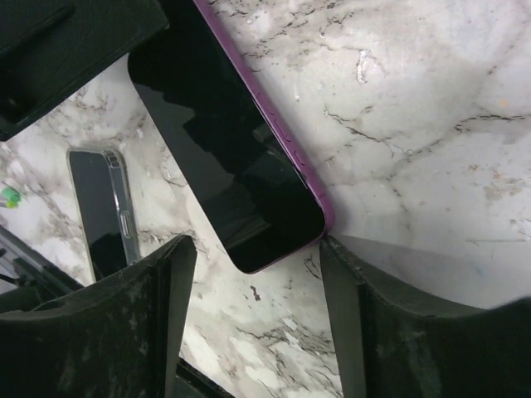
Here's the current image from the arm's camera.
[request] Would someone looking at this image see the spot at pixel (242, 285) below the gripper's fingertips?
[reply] Yes
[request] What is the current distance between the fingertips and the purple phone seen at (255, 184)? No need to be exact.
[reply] About 3 centimeters
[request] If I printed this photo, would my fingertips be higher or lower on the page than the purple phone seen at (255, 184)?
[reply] Lower
